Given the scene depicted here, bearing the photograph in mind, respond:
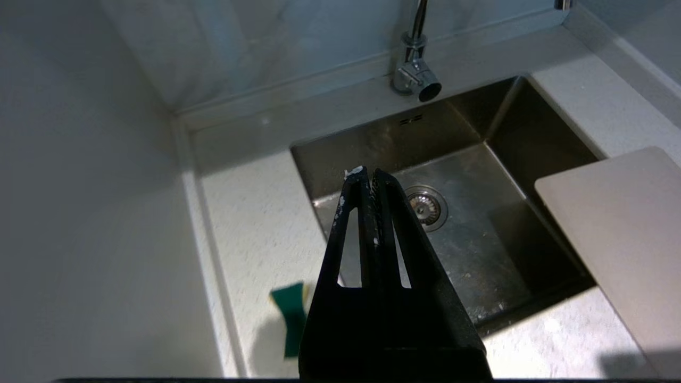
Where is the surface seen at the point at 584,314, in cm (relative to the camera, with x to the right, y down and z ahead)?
(31.5, 15.4, 44.2)

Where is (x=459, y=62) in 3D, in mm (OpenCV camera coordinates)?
(248, -275, 716)

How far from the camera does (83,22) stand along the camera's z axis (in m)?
0.37

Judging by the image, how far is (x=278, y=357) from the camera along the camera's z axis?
0.42 metres

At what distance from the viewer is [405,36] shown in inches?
22.88

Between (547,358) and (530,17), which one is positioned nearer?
(547,358)

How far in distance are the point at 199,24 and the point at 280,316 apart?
16.62 inches

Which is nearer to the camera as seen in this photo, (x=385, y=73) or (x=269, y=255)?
(x=269, y=255)

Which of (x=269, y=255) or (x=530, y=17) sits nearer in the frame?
(x=269, y=255)

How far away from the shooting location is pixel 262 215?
528 millimetres

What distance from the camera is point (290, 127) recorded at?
0.64 meters

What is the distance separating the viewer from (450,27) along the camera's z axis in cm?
67.0

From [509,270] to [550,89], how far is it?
14.48 inches

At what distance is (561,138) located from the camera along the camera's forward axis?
65.8 centimetres

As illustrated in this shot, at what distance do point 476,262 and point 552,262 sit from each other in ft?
0.49

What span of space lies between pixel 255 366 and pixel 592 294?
1.463 ft

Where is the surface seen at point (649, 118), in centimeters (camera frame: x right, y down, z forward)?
(57.3, -14.2, 63.6)

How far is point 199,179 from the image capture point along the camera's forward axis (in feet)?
1.83

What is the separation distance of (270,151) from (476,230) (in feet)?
1.52

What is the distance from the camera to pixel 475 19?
68.0 centimetres

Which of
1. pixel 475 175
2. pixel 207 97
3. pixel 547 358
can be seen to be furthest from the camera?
pixel 475 175

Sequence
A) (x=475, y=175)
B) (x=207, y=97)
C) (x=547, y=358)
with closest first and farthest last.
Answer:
1. (x=547, y=358)
2. (x=207, y=97)
3. (x=475, y=175)

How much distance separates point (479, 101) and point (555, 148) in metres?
0.17
